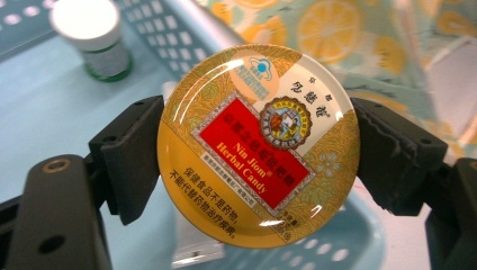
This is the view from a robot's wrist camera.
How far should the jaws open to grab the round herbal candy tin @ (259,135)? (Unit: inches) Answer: Just about 2.5 inches.
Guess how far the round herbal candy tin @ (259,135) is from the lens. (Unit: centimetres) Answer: Somewhere near 7.6 centimetres.
